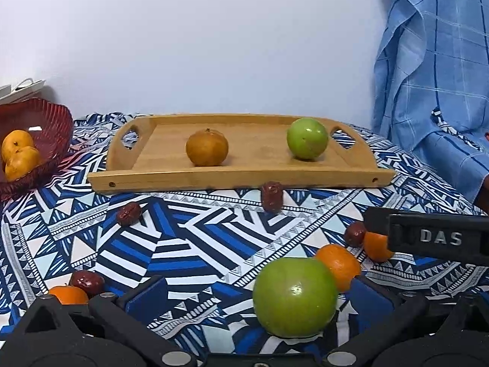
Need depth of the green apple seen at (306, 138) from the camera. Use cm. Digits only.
35.9
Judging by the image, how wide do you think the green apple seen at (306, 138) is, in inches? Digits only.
2.3
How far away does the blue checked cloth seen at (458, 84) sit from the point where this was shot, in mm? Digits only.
611
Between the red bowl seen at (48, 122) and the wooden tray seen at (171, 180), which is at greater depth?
red bowl
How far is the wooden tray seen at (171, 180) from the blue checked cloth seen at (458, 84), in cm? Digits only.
81.3
